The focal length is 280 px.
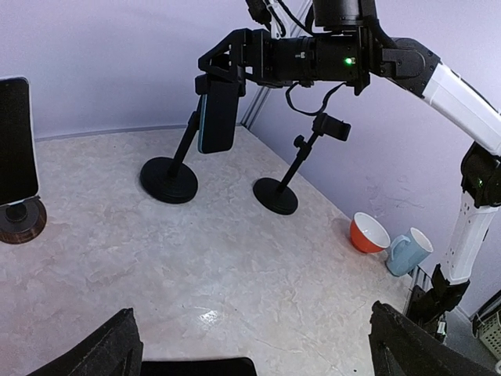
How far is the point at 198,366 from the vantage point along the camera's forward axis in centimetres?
26.9

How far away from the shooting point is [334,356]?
0.361 metres

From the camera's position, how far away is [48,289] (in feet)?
0.834

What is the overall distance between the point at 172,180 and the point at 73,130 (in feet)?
0.861

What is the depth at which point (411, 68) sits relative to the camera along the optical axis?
9.71 inches

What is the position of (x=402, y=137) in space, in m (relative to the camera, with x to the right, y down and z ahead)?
(0.418, -0.141, 0.677)

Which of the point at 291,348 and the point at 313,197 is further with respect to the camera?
the point at 313,197

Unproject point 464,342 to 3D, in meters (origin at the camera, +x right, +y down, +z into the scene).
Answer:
(0.572, 0.411, 0.504)

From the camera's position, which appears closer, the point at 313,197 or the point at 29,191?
the point at 29,191

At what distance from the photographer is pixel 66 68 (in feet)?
1.323

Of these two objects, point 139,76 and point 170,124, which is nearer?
point 139,76

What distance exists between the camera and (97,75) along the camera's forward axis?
0.466m

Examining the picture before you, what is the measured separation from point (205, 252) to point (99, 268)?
0.167 m

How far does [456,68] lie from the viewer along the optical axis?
21.05 inches

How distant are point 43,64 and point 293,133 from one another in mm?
730

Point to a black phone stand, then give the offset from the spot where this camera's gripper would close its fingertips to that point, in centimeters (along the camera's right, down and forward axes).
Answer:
[168, 179], offset (-15.5, -6.7, 40.5)

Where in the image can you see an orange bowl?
[368,233]

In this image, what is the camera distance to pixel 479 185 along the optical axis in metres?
0.339

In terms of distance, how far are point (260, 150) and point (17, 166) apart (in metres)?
0.652
